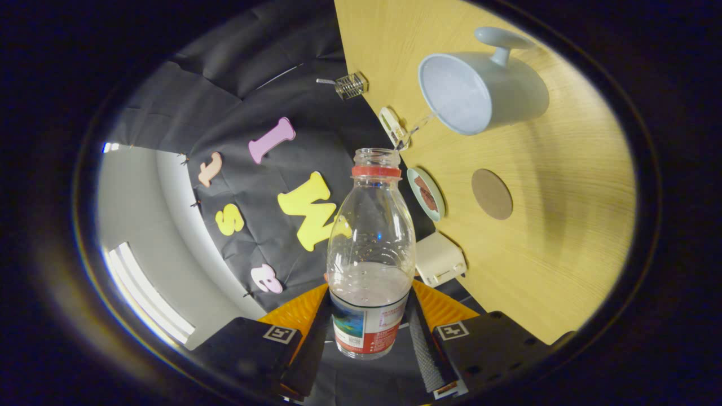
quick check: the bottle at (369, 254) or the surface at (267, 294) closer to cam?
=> It looks like the bottle at (369, 254) is nearer.
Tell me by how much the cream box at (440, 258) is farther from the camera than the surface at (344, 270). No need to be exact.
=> About 419 mm further away.
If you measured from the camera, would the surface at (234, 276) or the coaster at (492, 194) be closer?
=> The coaster at (492, 194), by the look of it.
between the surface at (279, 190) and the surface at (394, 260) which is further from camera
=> The surface at (279, 190) is further.
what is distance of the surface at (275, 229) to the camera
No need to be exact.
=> Its depth is about 944 mm.
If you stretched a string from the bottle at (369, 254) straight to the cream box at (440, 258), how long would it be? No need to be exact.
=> ~498 mm
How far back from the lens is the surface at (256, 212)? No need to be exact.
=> 932 mm or so.
